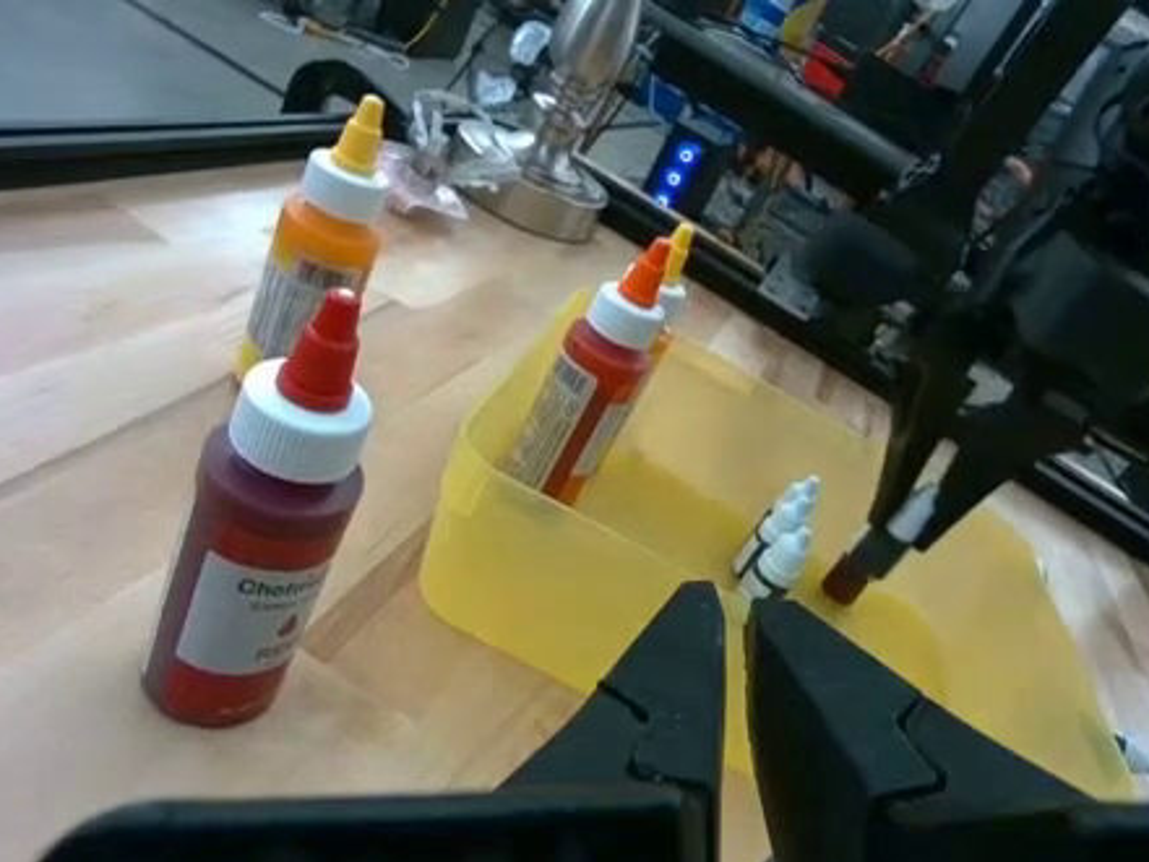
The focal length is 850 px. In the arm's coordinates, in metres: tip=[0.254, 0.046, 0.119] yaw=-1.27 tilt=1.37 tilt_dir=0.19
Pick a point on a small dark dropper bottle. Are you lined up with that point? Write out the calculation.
Small dark dropper bottle: at (850, 574)
Going straight down, the gripper lands: below the image
Gap right in the image ≈ 0.152 m
Gap up in the image ≈ 0.229 m
Image right, in the arm's axes = (cos(yaw), sin(yaw)) = (cos(-1.27), sin(-1.27)) = (0.296, -0.955)
Image up, in the arm's axes = (-sin(yaw), cos(yaw)) = (0.955, 0.296)
Move = gap right × image right + gap up × image up = 0.152 × (0.296, -0.955) + 0.229 × (0.955, 0.296) = (0.264, -0.077) m
Target = tip + move = (0.254, 0.046) + (0.264, -0.077) = (0.518, -0.031) m
Distance to move = √(0.264² + (-0.077)²) = 0.275 m
Lined up (within 0.02 m)? 0.275 ≥ 0.02, so no
